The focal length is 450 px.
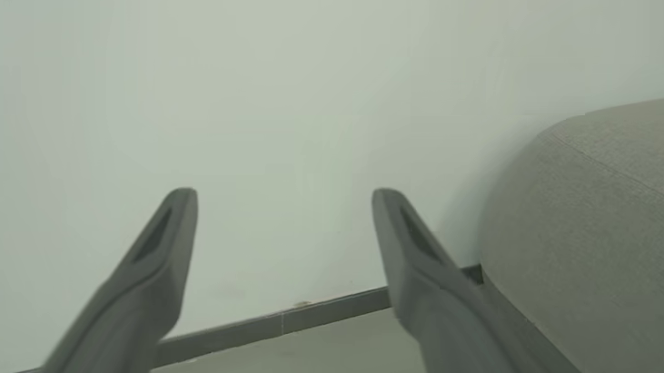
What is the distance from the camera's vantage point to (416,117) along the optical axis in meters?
0.56

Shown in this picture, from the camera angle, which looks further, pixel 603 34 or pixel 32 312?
pixel 603 34

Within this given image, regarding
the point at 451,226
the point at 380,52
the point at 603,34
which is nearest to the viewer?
the point at 380,52

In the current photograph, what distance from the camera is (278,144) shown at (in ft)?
1.67

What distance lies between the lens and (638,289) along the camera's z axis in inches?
17.45

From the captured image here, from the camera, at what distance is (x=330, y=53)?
0.47 meters

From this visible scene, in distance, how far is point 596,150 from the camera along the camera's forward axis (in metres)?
0.50

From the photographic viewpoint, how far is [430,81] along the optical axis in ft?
1.75

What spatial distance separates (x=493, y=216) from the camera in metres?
0.62

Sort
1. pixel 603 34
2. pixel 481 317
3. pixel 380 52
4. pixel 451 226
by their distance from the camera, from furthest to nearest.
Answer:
pixel 451 226 > pixel 603 34 > pixel 380 52 > pixel 481 317

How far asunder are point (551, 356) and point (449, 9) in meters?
0.42

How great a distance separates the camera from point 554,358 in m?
0.56

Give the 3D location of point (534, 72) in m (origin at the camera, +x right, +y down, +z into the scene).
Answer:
(0.260, -0.148, 0.578)

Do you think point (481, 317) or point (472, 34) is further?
point (472, 34)

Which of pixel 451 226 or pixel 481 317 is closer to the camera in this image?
pixel 481 317

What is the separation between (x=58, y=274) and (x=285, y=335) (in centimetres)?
32.3

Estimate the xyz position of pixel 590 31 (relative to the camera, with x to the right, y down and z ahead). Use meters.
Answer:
(0.332, -0.200, 0.573)

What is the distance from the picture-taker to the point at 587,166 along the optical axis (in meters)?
0.50

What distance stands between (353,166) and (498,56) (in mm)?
221

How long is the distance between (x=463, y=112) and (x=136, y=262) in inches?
21.64

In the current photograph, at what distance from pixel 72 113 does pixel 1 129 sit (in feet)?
0.22

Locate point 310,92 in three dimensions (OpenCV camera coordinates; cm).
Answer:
(-2.4, -10.5, 48.6)

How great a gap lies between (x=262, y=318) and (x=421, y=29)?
44.8 centimetres
